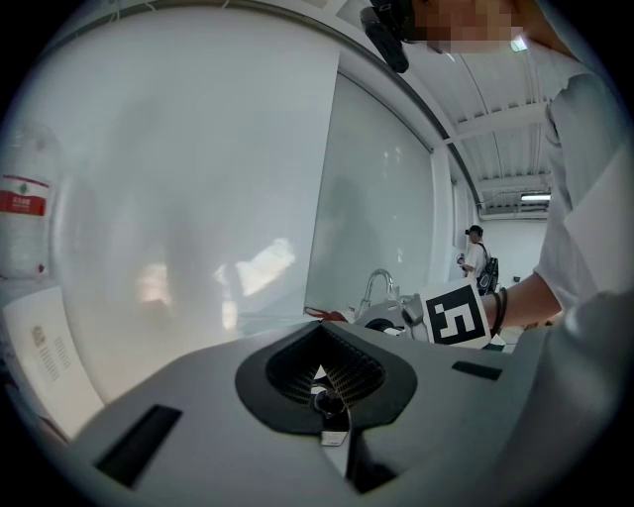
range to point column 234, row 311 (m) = 0.440
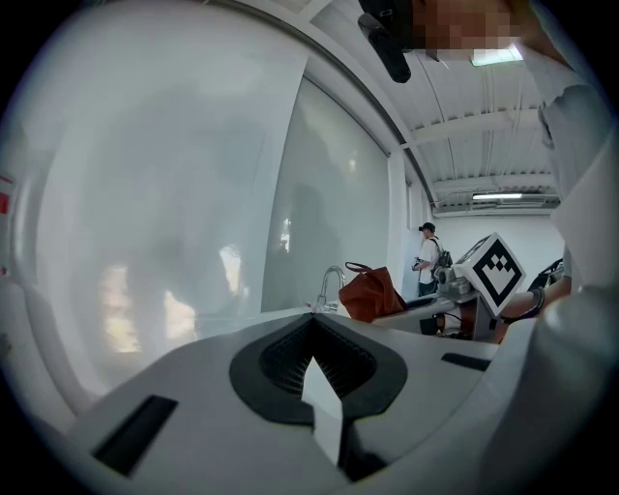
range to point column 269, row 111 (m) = 0.594
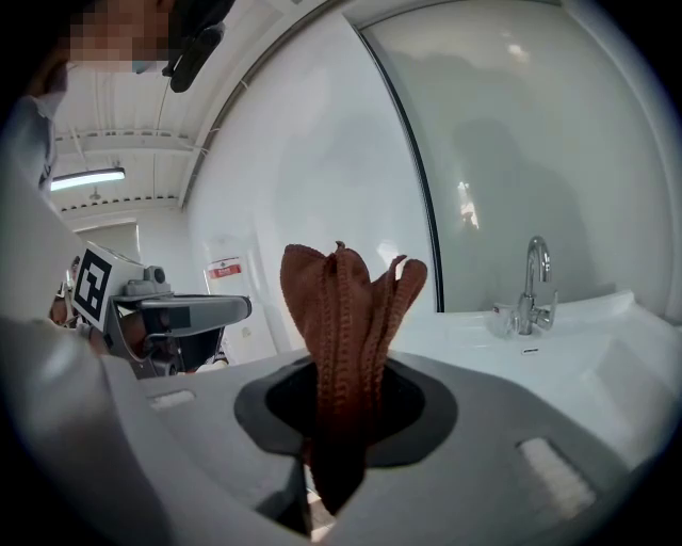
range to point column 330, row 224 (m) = 0.638
